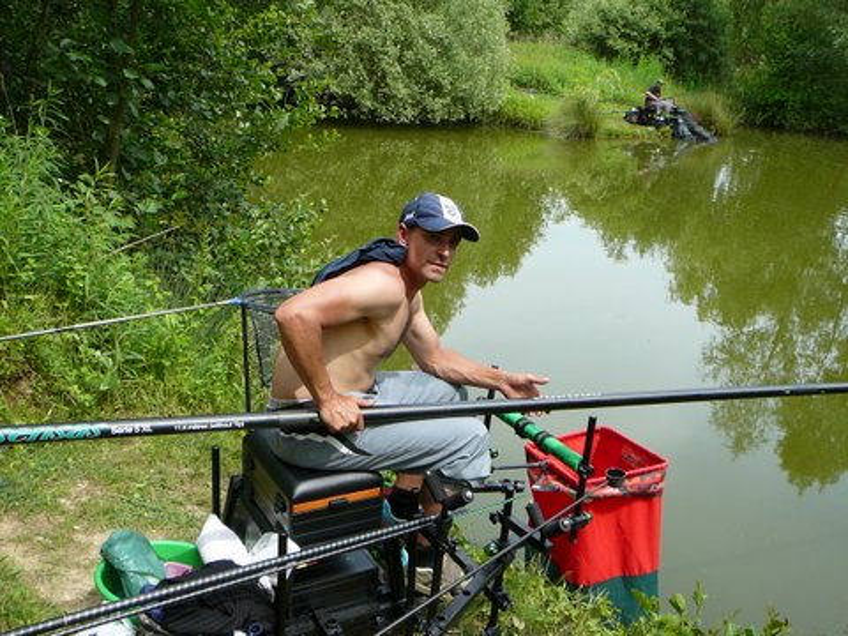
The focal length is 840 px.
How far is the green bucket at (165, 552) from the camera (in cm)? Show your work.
Edge pixels: (94, 584), (197, 549)
Physical span ~ 35.6 cm
Span in the image = sqrt((197 - 94)**2 + (584 - 549)**2) = 109 px
Distance from the camera = focal length * physical span / span in the image = 840 * 35.6 / 109 = 274.3 cm
